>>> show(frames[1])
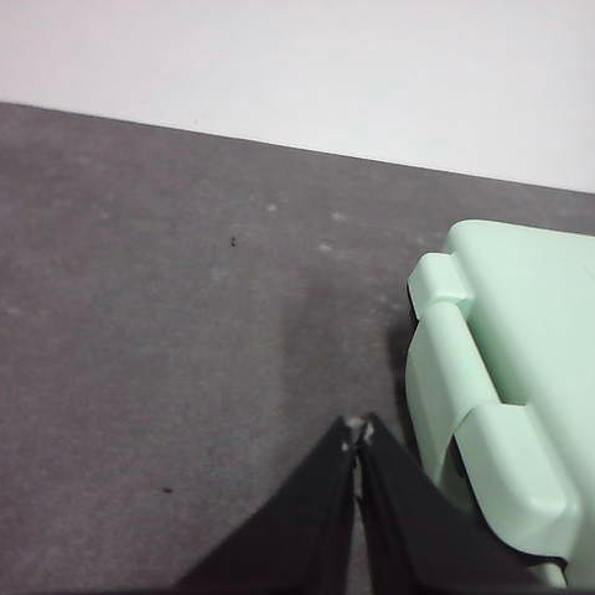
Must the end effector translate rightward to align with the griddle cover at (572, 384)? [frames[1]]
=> yep
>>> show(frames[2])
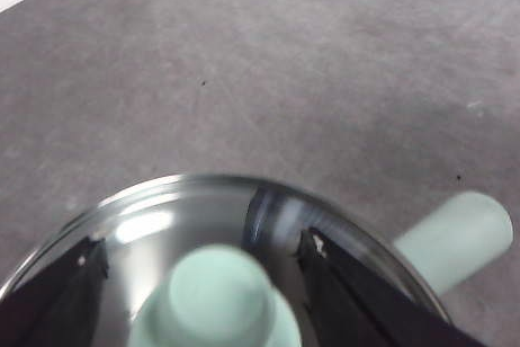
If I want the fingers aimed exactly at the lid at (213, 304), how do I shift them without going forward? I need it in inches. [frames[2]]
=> I'd say 0.1 in right and 0.8 in down.
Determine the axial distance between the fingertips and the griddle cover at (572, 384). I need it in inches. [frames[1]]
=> 3.1 in forward.
